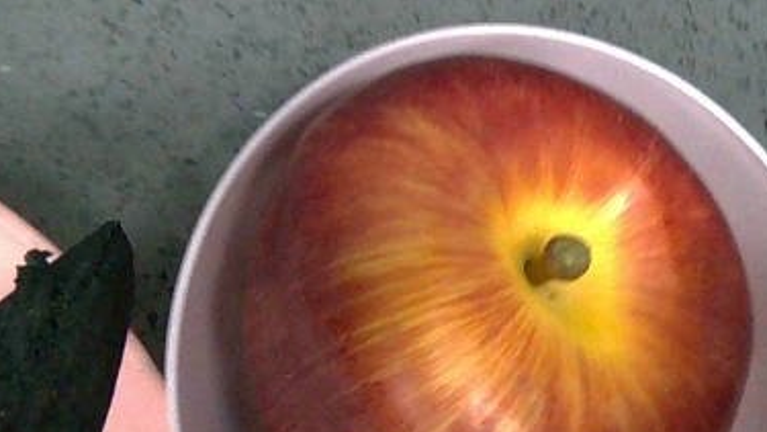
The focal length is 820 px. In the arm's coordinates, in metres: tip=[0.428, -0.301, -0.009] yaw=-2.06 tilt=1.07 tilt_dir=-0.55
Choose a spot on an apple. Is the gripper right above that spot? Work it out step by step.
Apple: at (498, 332)
Where the gripper would land: (463, 263)
Error right in the picture: about 0.004 m
Error up in the picture: about -0.008 m
Picture right, in the arm's axes = (cos(yaw), sin(yaw)) = (cos(-2.06), sin(-2.06)) = (-0.470, -0.883)
Picture up, in the arm's axes = (-sin(yaw), cos(yaw)) = (0.883, -0.470)
Move = error right * picture right + error up * picture up = 0.004 * (-0.470, -0.883) + (-0.008) * (0.883, -0.470) = (-0.009, 0.000) m
Goal = tip + move = (0.428, -0.301) + (-0.009, 0.000) = (0.419, -0.301) m
Length of the move = sqrt((-0.009)^2 + 0.000^2) = 0.009 m
Lined up (within 0.02 m)? 0.009 < 0.02, so yes
